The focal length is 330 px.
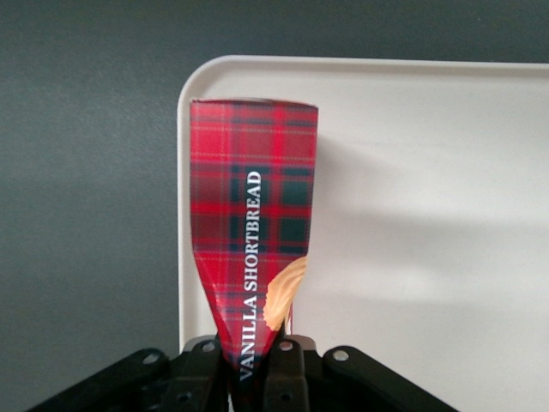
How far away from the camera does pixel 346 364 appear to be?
0.339 ft

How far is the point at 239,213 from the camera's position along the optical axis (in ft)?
0.33

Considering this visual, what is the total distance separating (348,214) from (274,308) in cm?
12.2

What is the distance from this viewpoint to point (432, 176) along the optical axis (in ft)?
0.69

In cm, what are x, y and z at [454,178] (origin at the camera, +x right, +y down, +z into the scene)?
(11.3, -2.1, 21.2)

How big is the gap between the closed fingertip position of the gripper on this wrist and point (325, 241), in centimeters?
7.6

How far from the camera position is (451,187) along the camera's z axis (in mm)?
212

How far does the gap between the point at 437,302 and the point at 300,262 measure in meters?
0.16

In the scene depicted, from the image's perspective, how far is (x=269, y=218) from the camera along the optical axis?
3.99 inches

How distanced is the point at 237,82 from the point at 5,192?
0.549 feet

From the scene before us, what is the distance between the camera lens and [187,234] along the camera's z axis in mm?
216

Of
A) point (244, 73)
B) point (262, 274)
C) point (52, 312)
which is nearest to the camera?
point (262, 274)

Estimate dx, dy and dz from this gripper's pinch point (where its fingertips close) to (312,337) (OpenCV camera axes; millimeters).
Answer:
(36, 33, 60)

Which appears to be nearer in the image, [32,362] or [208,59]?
[208,59]

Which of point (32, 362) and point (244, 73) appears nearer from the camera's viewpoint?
point (244, 73)

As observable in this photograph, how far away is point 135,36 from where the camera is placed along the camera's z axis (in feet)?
0.68

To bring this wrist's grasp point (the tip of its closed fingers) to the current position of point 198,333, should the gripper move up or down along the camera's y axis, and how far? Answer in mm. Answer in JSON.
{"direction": "down", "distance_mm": 31}

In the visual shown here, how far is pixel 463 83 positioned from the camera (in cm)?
20.5

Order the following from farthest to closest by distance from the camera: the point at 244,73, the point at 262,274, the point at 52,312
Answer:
the point at 52,312, the point at 244,73, the point at 262,274

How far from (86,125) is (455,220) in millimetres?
246

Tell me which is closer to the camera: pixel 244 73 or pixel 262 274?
pixel 262 274

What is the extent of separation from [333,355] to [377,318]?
4.96 inches

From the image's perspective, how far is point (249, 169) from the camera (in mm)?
99

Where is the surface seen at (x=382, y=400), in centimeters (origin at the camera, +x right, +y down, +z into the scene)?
(2.8, 5.1, 8.8)

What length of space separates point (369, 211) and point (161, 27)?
174 mm

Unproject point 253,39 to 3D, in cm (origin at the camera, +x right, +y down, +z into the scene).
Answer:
(-1.5, -10.7, 20.6)

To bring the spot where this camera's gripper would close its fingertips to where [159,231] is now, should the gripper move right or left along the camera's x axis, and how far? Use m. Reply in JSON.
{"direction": "left", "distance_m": 0.065}
